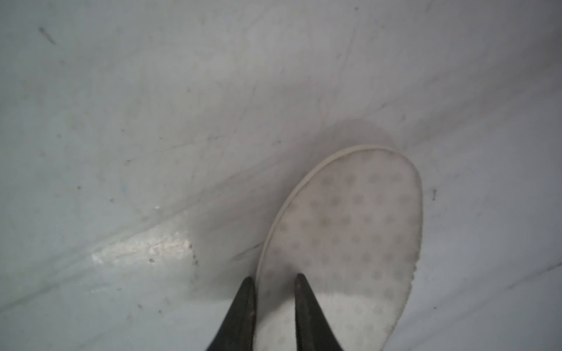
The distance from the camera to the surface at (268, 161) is 8.2 cm.
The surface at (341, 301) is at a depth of 9.3 cm.
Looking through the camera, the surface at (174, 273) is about 8.9 cm away.
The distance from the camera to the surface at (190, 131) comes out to 7.5 cm.
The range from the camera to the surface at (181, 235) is 8.5 cm.
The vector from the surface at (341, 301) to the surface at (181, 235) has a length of 7.9 cm.
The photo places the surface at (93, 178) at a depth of 7.4 cm.
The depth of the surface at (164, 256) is 8.6 cm.
